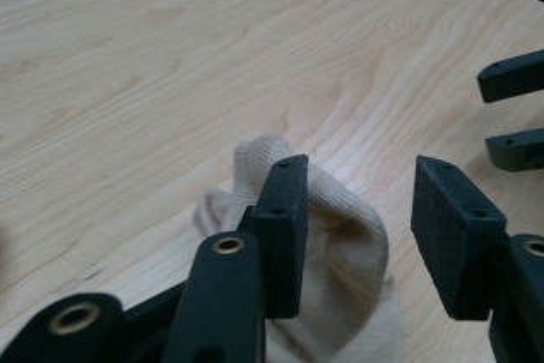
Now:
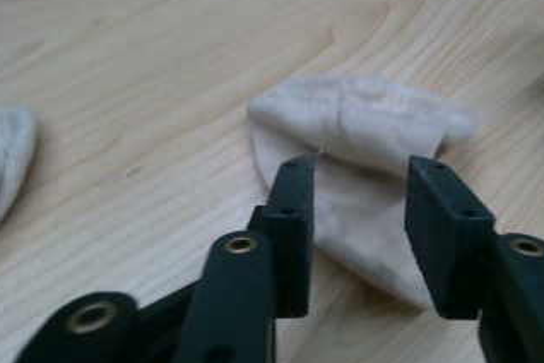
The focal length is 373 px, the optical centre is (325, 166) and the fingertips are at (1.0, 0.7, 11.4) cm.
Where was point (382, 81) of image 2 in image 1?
[329, 171]
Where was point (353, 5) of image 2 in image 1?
[306, 89]
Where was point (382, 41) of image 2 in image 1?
[333, 126]
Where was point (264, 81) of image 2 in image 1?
[221, 172]
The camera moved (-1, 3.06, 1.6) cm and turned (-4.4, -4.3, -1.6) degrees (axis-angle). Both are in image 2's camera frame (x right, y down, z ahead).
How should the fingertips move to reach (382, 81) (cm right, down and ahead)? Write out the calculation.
Match in image 1: (329, 171)
Lens distortion: small
Corrected for the turn = (329, 171) rotated by (4.4, 4.3, 1.6) degrees = (357, 143)
Disparity in y = 143 − 81 = 62 px
Pixels from centre = 143 − 166 = -23 px
Depth = (focal length × move down − pixels from centre × move ahead) / disparity = (373 × 3.06 − (-23) × 1.6) / 62 = (1141.38 − (-36.8)) / 62 = 1178.18 / 62 = 19.0 cm
Right of the camera = (x − centre x) × depth / focal length = (382 − 325) × 19.0 / 373 = 2.9 cm
Down from the camera = (y − centre y) × depth / focal length = (81 − 166) × 19.0 / 373 = -4.3 cm
From the fingertips = (right, down, depth) − fingertips = (2.9, -4.3, 19.0) − (1.0, 0.7, 11.4) = (1.9, -5.0, 7.6) cm
Between the fingers? no
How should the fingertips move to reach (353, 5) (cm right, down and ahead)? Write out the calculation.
Match in image 1: (306, 89)
Lens distortion: small
Corrected for the turn = (306, 89) rotated by (4.4, 4.3, 1.6) degrees = (337, 59)
Disparity in y = 59 − 5 = 54 px
Pixels from centre = 59 − 166 = -107 px
Depth = (focal length × move down − pixels from centre × move ahead) / disparity = (373 × 3.06 − (-107) × 1.6) / 54 = (1141.38 − (-171.2)) / 54 = 1312.58 / 54 = 24.3 cm
Right of the camera = (x − centre x) × depth / focal length = (353 − 325) × 24.3 / 373 = 1.8 cm
Down from the camera = (y − centre y) × depth / focal length = (5 − 166) × 24.3 / 373 = -10.5 cm
From the fingertips = (right, down, depth) − fingertips = (1.8, -10.5, 24.3) − (1.0, 0.7, 11.4) = (0.8, -11.2, 12.9) cm
Between the fingers? no
